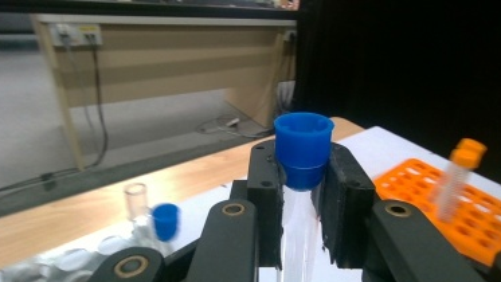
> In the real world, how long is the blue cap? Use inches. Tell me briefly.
Probably 1 in.
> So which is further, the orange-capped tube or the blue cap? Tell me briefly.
Probably the orange-capped tube.
